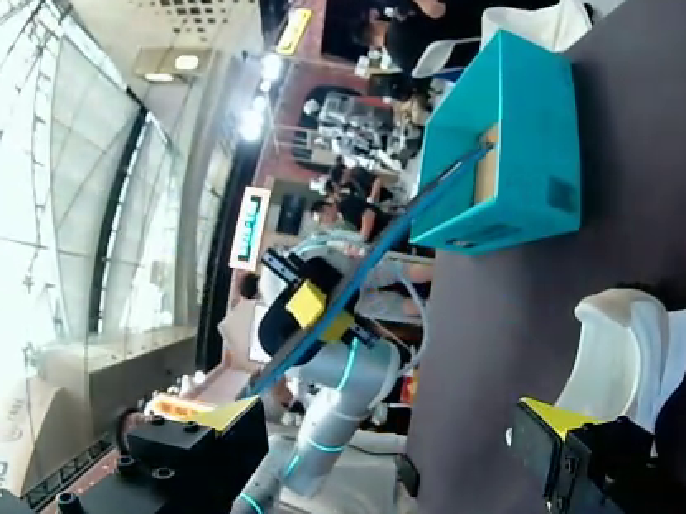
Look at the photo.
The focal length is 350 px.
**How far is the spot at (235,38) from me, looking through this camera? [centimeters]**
~519.0 cm

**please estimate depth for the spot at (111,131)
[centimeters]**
~466.1 cm

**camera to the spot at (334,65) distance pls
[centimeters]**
~571.9 cm

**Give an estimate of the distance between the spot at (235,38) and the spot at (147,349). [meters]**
~5.778 m

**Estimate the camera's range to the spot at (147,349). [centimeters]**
~557.0 cm

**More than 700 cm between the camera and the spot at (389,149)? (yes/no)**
no

